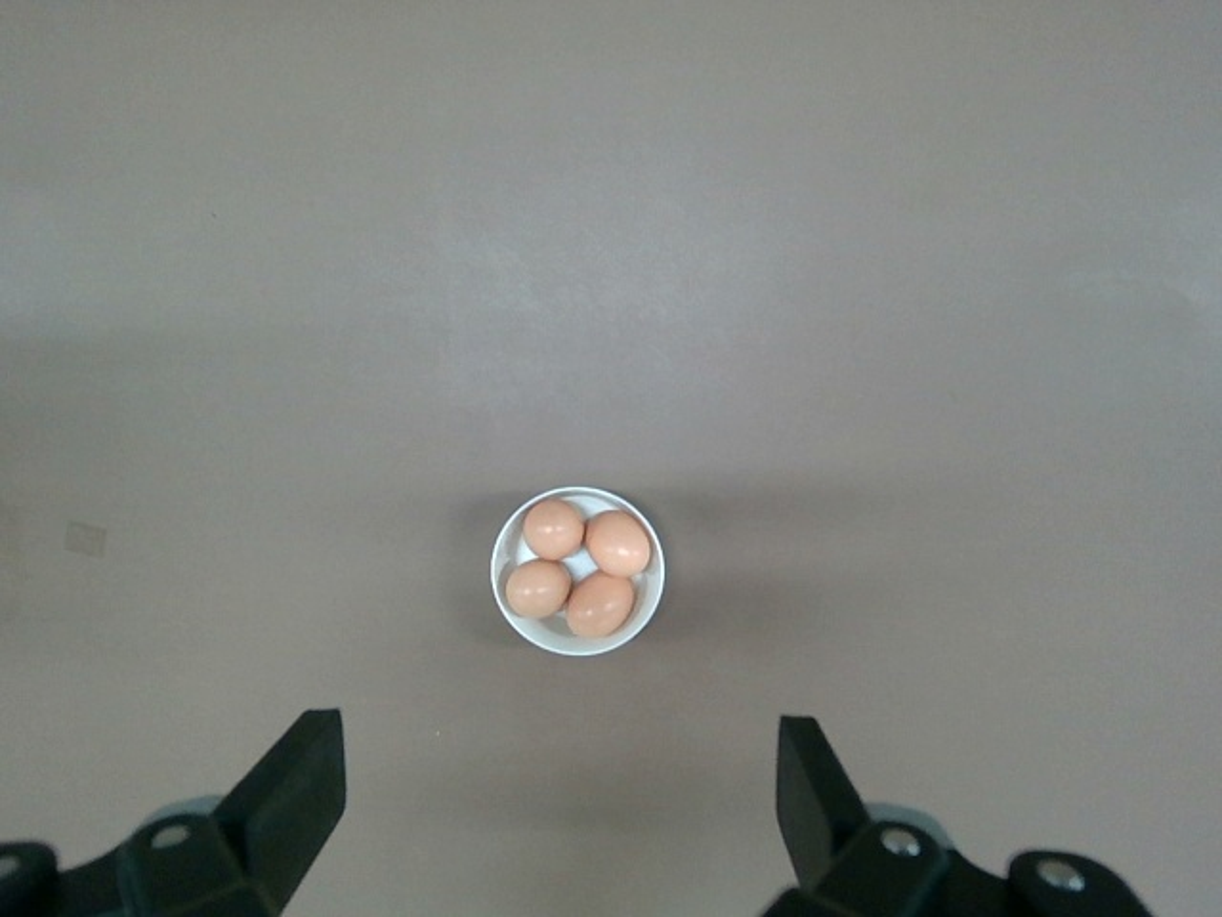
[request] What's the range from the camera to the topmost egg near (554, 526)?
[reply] The camera is 500 millimeters from the topmost egg near (554, 526).
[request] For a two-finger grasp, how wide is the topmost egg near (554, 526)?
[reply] The topmost egg near (554, 526): about 40 millimeters.
